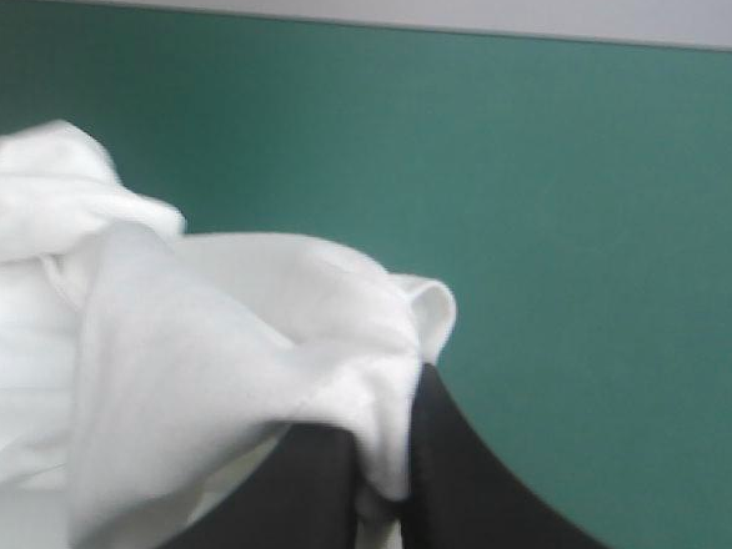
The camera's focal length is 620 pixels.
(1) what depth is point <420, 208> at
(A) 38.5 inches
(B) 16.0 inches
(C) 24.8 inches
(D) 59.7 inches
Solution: B
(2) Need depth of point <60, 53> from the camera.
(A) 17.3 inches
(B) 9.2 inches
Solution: A
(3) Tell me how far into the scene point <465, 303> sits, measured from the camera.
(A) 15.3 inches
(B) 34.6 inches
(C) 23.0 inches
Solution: A
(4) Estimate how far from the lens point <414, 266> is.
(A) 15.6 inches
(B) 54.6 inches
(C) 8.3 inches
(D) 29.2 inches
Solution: A
